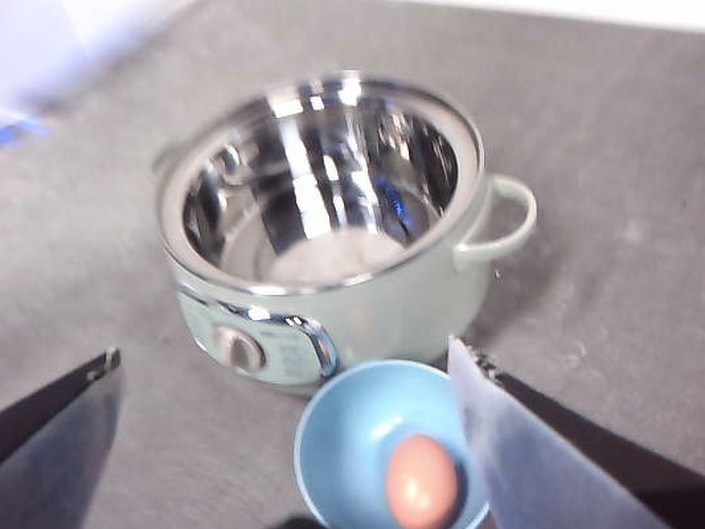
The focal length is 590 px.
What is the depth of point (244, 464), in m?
0.43
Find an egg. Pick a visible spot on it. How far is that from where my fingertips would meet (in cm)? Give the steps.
Where the fingertips would meet: at (291, 364), depth ≈ 13.4 cm
Egg: at (421, 479), depth ≈ 35.5 cm
Ahead = object depth - fingertip depth = 35.5 - 13.4 = 22.1 cm
Right of the fingertips ≈ 7.7 cm
Down from the fingertips ≈ 11.1 cm
Distance = sqrt(ahead^2 + right^2 + down^2) = sqrt(22.1^2 + 7.7^2 + 11.1^2) = 25.9 cm
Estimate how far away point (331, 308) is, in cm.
35.3
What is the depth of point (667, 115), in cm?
58.3
